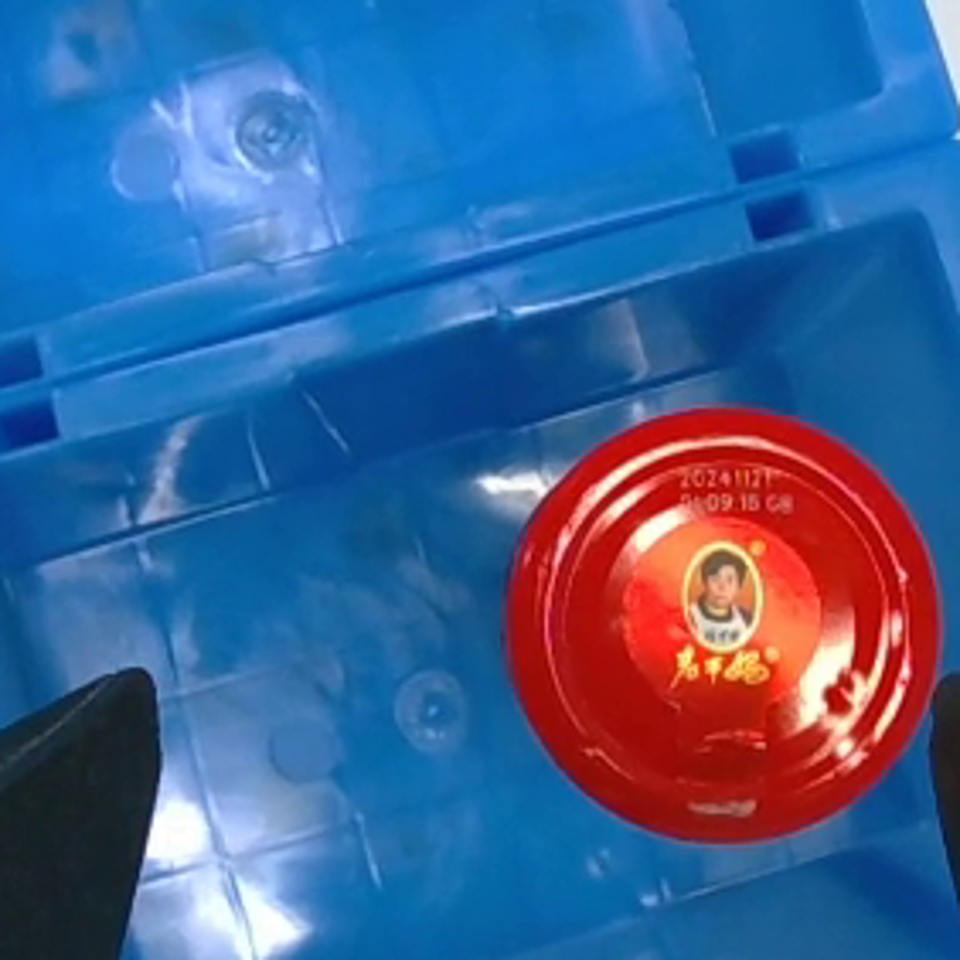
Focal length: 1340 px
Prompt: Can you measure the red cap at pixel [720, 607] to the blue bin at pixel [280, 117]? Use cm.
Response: They're about 20.7 centimeters apart.

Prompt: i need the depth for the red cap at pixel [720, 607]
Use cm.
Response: Depth: 20.0 centimeters.

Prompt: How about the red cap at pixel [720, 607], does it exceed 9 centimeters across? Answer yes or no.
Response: no

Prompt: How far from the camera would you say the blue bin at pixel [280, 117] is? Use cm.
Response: The blue bin at pixel [280, 117] sits about 34.0 centimeters away.

